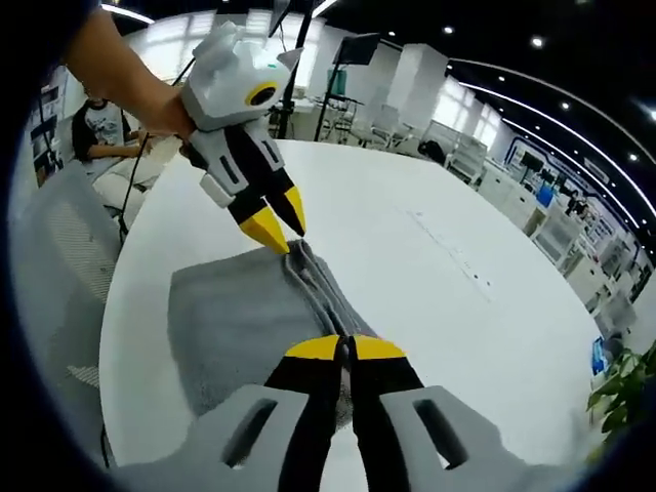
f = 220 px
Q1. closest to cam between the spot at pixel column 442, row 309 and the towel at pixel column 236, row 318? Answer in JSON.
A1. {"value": "towel at pixel column 236, row 318"}

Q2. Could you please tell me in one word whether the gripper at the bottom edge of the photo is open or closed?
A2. Closed

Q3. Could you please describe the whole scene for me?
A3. Two grippers with yellow-tipped jaws are handling a grey cloth on a white table, and a person's hand is holding one of them. Around the table is a bright office or lab with desks, chairs, ceiling lights and a seated person on the left. Some green leaves are visible at the lower right.

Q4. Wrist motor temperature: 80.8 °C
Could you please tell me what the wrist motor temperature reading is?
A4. It is 80.8 °C.

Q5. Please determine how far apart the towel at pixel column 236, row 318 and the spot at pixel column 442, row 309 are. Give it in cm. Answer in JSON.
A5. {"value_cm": 26.6}

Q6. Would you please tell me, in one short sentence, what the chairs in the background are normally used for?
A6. They are normally used for sitting on.

